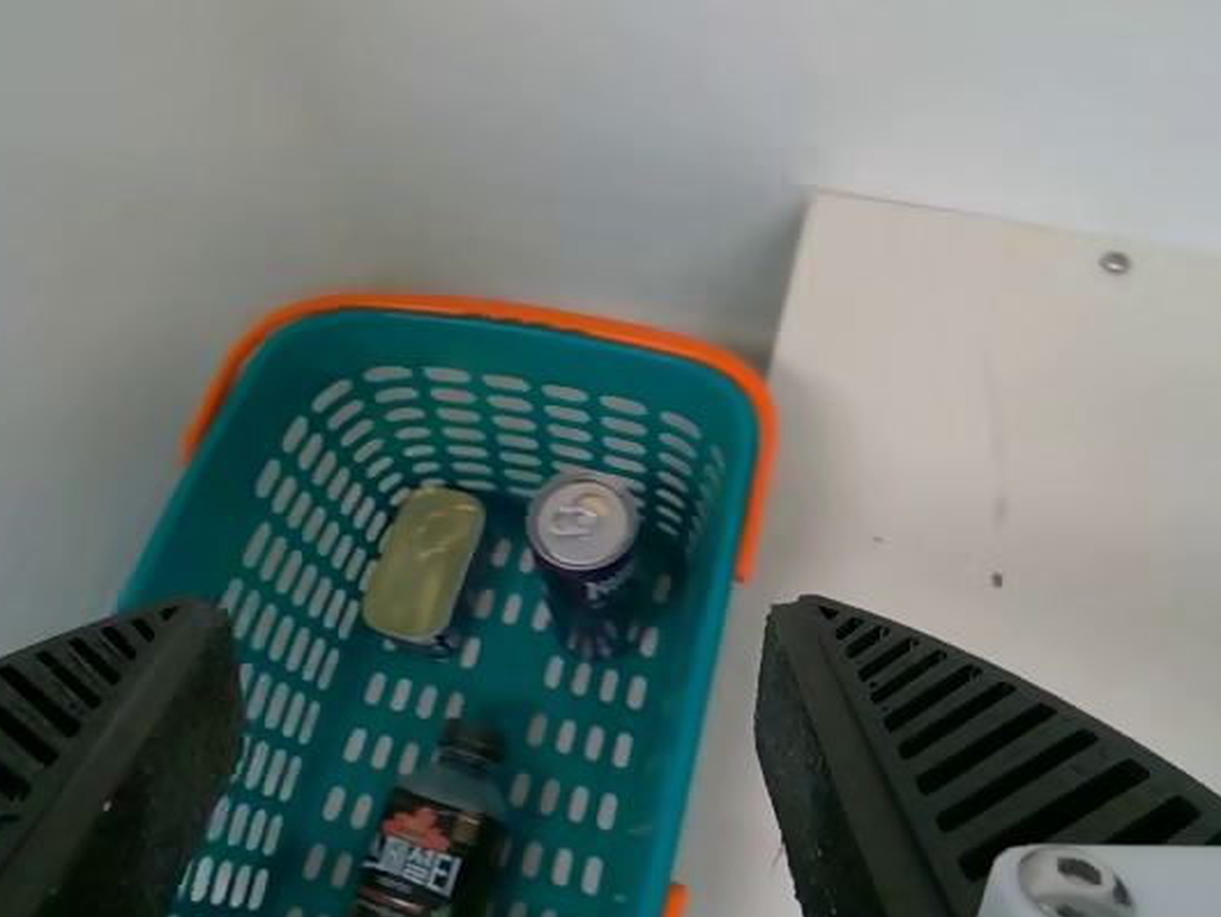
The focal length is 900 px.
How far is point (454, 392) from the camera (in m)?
0.529
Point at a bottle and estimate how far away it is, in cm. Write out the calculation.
Position in the image: (422, 890)
Edges: (364, 860), (483, 902)
Apparent size = sqrt((483 - 364)**2 + (902 - 860)**2) = 126 px
Actual size ~ 6.8 cm
Depth = focal length * actual size / apparent size = 900 * 6.8 / 126 = 48.6 cm
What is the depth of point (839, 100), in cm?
47.6
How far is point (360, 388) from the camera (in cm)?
52.1
